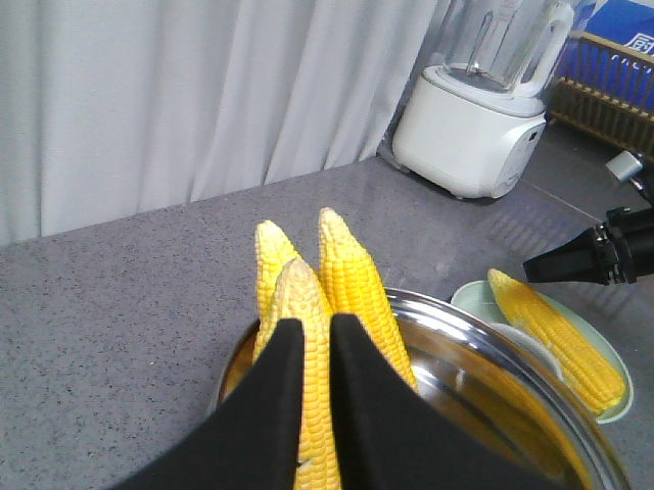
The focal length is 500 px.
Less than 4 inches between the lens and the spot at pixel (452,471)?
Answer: Yep
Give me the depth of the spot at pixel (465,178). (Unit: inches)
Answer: 32.5 inches
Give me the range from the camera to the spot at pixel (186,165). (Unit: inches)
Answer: 24.7 inches
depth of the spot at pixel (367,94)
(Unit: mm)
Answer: 801 millimeters
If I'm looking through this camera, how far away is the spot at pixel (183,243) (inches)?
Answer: 23.2 inches
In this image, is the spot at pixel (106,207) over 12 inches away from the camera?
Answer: Yep
